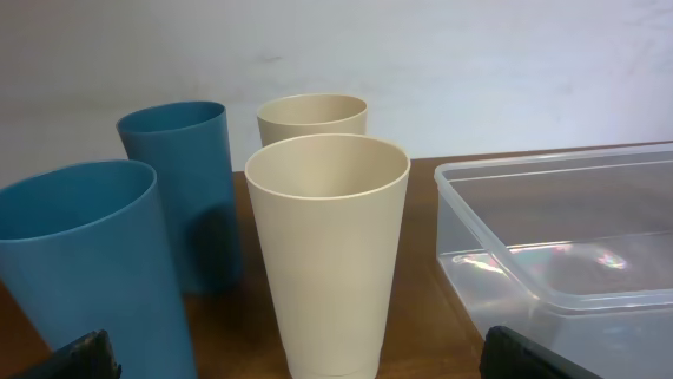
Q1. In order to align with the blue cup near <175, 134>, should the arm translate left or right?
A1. Left.

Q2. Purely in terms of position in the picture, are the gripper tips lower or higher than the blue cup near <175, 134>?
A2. Lower.

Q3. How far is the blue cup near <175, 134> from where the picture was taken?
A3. 28.2 centimeters.

